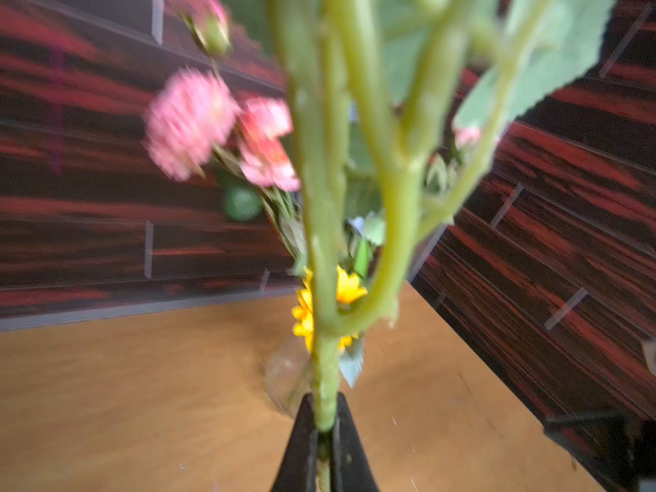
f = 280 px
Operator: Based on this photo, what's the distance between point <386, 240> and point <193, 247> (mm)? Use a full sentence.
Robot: Point <193, 247> lies at a distance from point <386, 240> of about 487 mm.
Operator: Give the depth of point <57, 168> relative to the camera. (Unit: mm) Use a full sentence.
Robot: The distance from the camera to point <57, 168> is 316 mm.
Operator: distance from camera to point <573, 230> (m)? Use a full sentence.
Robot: Point <573, 230> has a depth from the camera of 0.605 m.
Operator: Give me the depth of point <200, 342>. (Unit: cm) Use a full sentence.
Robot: Point <200, 342> appears at a camera distance of 45.8 cm.
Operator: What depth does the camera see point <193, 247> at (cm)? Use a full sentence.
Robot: The distance from the camera to point <193, 247> is 47.4 cm.
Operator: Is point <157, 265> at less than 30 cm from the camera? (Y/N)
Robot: N
